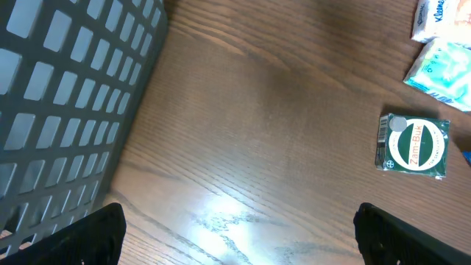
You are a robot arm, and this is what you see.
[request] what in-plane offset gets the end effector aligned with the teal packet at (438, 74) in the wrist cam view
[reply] You'd go 0.216 m to the right and 0.017 m up.
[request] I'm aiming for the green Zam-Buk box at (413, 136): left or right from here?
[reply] Right, as far as I can tell.
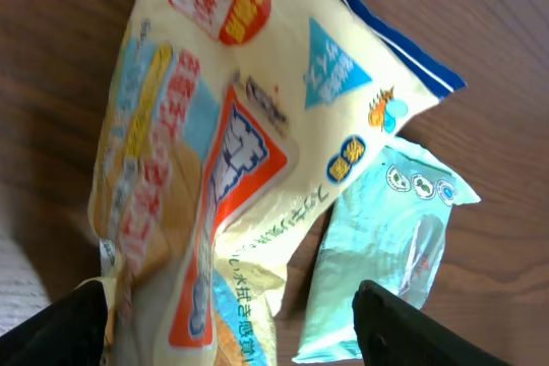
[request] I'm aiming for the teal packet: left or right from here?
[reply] Right, as far as I can tell.
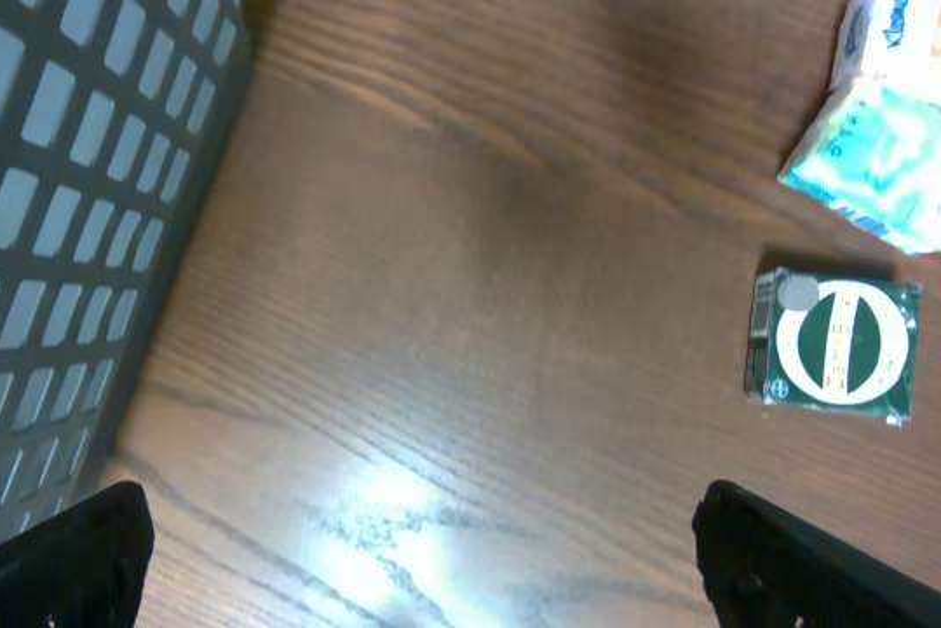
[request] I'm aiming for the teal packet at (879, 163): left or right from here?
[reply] Right, as far as I can tell.
